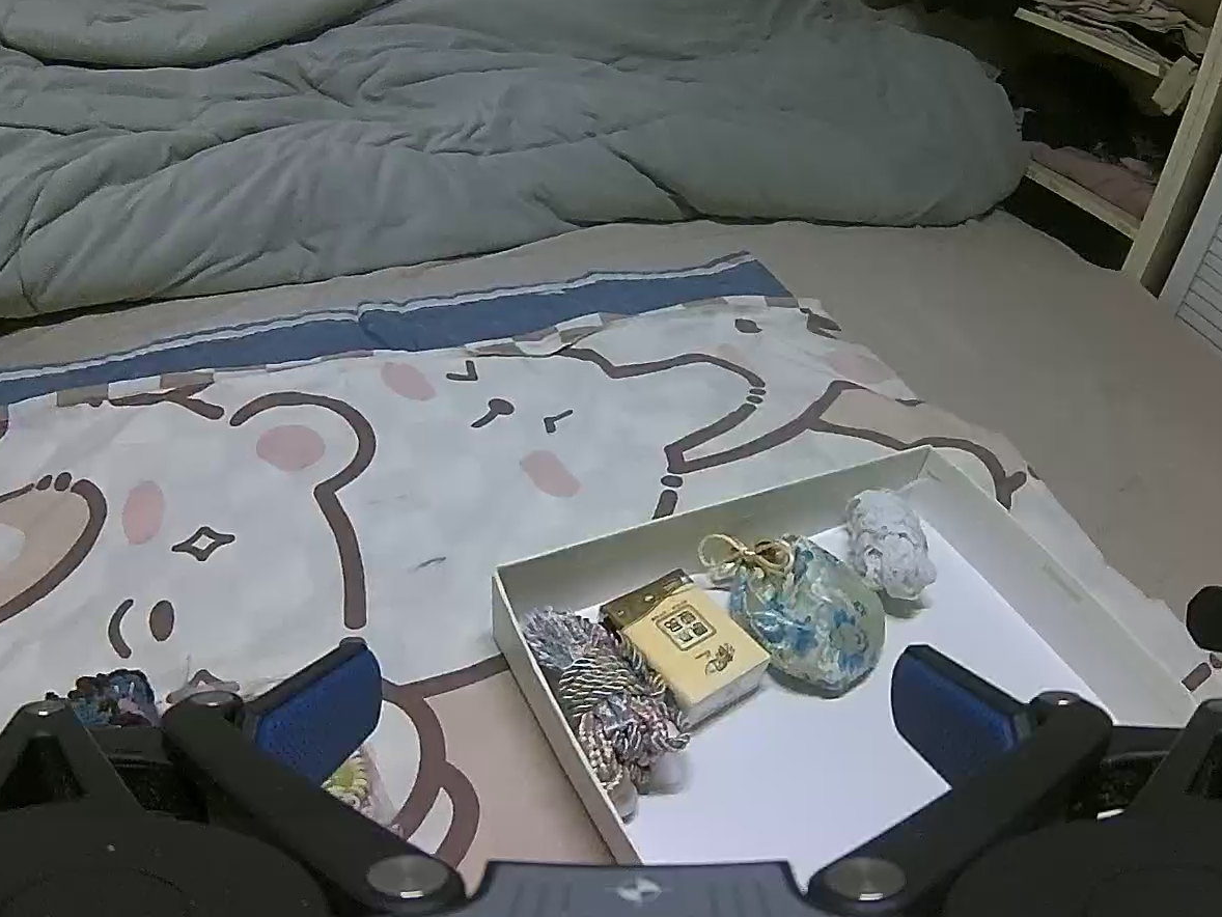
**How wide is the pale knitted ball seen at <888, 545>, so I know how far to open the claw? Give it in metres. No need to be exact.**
The pale knitted ball seen at <888, 545>: about 0.05 metres.

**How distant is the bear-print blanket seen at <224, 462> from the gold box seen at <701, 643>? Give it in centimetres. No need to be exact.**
About 31 centimetres.

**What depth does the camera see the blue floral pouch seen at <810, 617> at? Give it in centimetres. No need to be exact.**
Somewhere near 39 centimetres.

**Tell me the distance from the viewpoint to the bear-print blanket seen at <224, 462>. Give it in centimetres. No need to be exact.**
Approximately 44 centimetres.

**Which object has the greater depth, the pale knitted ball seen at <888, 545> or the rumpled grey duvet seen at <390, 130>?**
The rumpled grey duvet is deeper.

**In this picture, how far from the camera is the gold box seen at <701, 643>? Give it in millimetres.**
Roughly 375 millimetres from the viewpoint.

